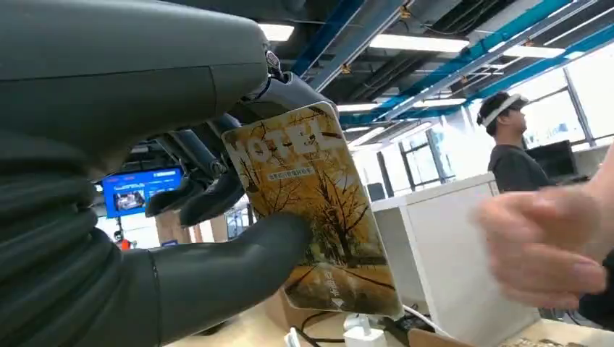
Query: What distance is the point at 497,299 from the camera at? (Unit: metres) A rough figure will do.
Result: around 0.50 metres
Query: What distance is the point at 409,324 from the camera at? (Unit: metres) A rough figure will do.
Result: around 0.54 metres
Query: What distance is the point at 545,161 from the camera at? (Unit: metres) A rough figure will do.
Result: around 2.22 metres
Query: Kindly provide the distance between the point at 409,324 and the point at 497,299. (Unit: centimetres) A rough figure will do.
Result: around 15 centimetres
